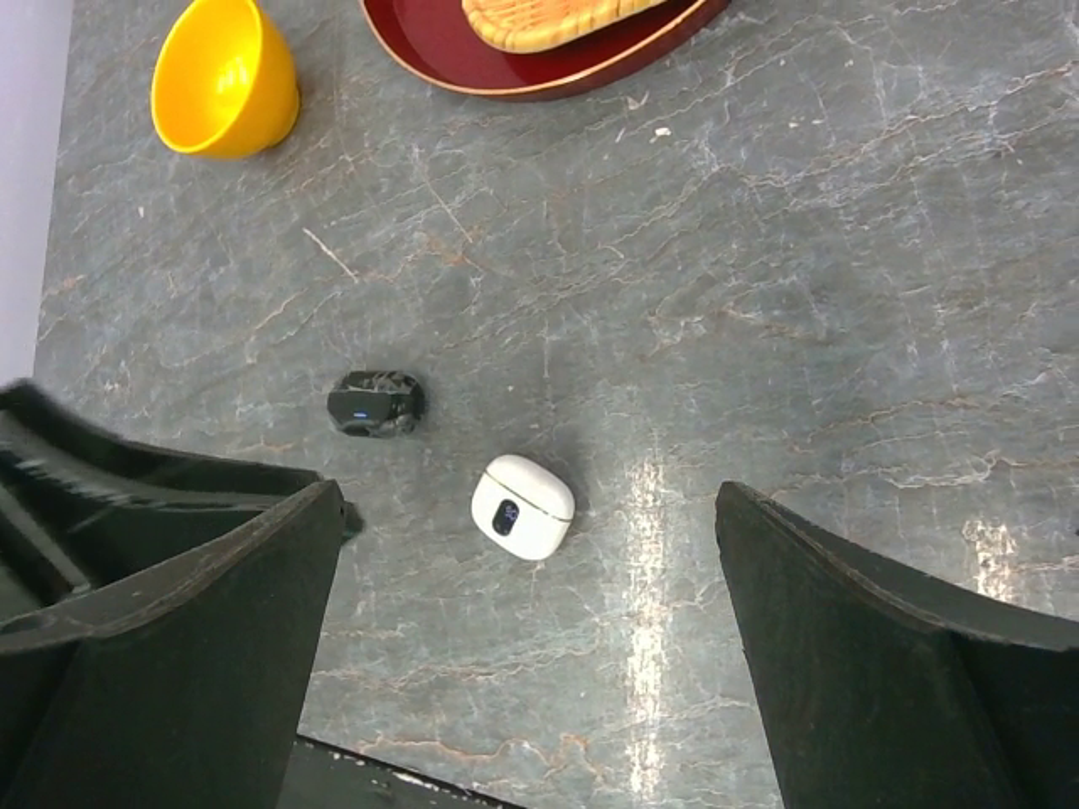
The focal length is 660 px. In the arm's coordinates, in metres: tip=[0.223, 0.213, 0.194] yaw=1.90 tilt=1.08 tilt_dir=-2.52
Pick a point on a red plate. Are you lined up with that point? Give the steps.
Red plate: at (429, 34)
Going straight down, the gripper lands at: (719, 498)
Error right in the picture ≈ -0.162 m
Error up in the picture ≈ 0.291 m
Picture right, in the arm's axes = (cos(yaw), sin(yaw)) = (cos(1.90), sin(1.90)) = (-0.323, 0.946)
Picture up, in the arm's axes = (-sin(yaw), cos(yaw)) = (-0.946, -0.323)
Move = error right × picture right + error up × picture up = -0.162 × (-0.323, 0.946) + 0.291 × (-0.946, -0.323) = (-0.223, -0.247) m
Target = tip + move = (0.223, 0.213) + (-0.223, -0.247) = (0.000, -0.034) m
Length of the move = √((-0.223)² + (-0.247)²) = 0.333 m
Lined up (within 0.02 m)? 0.333 ≥ 0.02, so no
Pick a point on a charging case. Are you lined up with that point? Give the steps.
Charging case: at (523, 506)
Going straight down, the gripper lands at: (719, 498)
Error right in the picture ≈ -0.090 m
Error up in the picture ≈ -0.002 m
Picture right, in the arm's axes = (cos(yaw), sin(yaw)) = (cos(1.90), sin(1.90)) = (-0.323, 0.946)
Picture up, in the arm's axes = (-sin(yaw), cos(yaw)) = (-0.946, -0.323)
Move = error right × picture right + error up × picture up = -0.090 × (-0.323, 0.946) + (-0.002) × (-0.946, -0.323) = (0.031, -0.084) m
Target = tip + move = (0.223, 0.213) + (0.031, -0.084) = (0.254, 0.129) m
Length of the move = √(0.031² + (-0.084)²) = 0.090 m
Lined up (within 0.02 m)? 0.090 ≥ 0.02, so no
